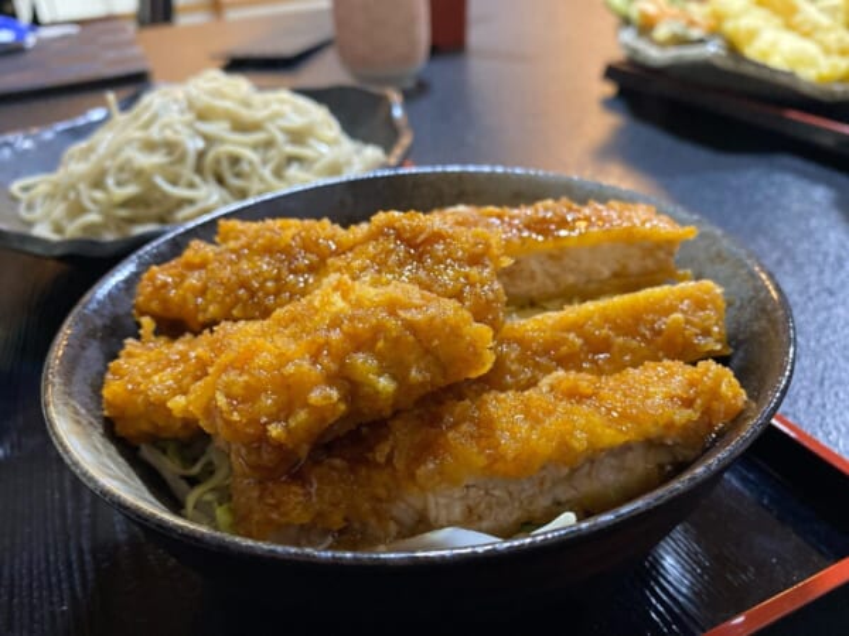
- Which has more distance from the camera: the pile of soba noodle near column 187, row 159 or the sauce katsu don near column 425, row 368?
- I'd go with the pile of soba noodle.
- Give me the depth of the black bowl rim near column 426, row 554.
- Depth: 21.4 cm.
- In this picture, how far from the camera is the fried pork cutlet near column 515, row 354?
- I'd say 26.6 cm.
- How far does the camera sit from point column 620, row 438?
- The depth is 24.6 cm.
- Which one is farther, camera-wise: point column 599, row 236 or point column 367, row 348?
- point column 599, row 236
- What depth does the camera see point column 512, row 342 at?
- 26.7 cm.
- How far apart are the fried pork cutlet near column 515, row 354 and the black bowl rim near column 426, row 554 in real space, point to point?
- Looks like 6.6 cm.
